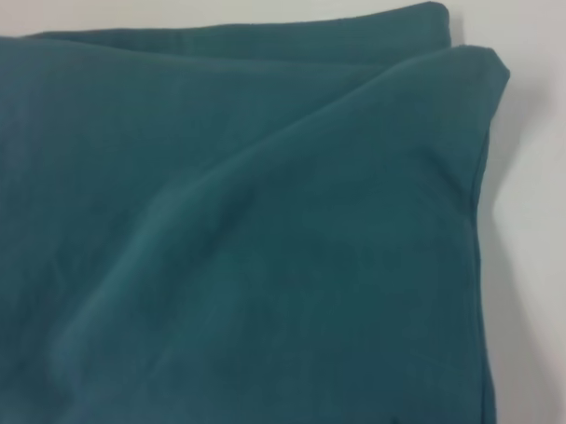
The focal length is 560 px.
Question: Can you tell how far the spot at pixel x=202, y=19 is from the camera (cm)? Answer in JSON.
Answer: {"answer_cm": 30.4}

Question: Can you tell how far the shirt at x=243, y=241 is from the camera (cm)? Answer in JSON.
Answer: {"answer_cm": 24.0}

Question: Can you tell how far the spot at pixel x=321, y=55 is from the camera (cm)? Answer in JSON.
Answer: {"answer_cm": 27.5}

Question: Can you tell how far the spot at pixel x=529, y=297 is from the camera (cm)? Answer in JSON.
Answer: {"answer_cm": 21.1}

